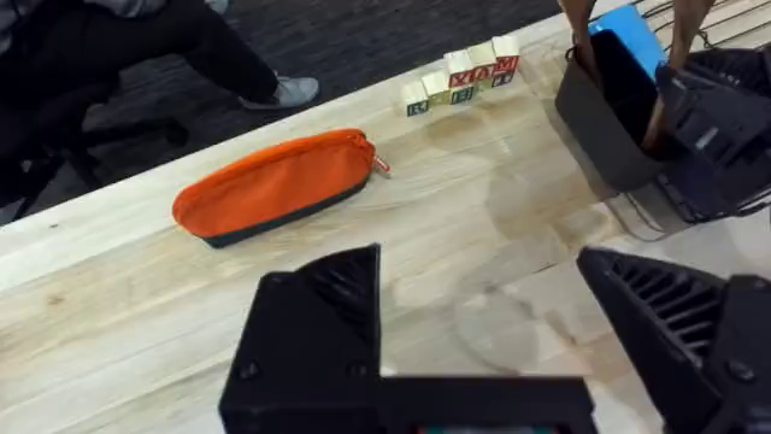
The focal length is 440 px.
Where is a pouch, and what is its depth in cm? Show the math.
Position in the image: (301, 175)
Edge pixels: (177, 222), (374, 149)
Size in the image = sqrt((374 - 177)^2 + (222 - 149)^2) = 210 px
True size: about 23.2 cm
Distance from the camera = focal length * true size / size in the image = 440 * 23.2 / 210 = 48.6 cm
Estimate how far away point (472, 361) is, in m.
0.48
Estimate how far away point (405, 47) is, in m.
1.66
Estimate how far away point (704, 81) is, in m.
0.32
